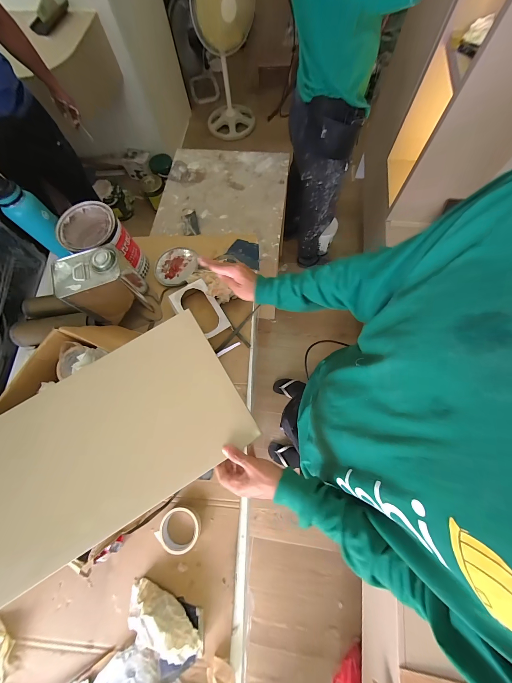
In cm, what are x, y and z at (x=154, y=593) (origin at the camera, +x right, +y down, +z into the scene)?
(-22.9, 56.8, 56.3)

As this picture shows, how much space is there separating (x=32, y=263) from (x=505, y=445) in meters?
1.155

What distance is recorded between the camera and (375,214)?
6.289 feet

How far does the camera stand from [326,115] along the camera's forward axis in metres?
0.875

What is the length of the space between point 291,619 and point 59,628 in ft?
3.363

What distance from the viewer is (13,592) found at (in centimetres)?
40.0

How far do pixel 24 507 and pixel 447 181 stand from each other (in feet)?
5.529

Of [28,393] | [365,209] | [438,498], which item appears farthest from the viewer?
[365,209]

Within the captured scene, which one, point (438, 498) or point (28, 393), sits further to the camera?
point (28, 393)

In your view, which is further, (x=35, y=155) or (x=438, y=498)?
(x=35, y=155)

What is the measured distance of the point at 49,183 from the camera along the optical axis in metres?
1.106

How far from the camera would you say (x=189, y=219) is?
1.079 metres

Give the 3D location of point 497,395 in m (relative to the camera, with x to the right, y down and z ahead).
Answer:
(0.174, 0.039, 0.180)

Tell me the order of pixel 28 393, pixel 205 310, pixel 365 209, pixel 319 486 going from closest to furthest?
pixel 319 486, pixel 28 393, pixel 205 310, pixel 365 209

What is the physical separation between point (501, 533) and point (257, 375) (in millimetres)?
1376

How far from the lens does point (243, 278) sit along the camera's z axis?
541 millimetres

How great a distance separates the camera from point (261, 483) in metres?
0.400

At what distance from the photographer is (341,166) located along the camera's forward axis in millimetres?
1049

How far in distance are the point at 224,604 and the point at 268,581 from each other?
0.860m

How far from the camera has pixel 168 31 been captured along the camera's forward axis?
1.740m

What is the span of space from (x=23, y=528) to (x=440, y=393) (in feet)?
2.127

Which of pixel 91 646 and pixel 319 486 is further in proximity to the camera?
pixel 91 646

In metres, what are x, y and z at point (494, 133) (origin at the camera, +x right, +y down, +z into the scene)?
(0.871, -0.758, 0.913)
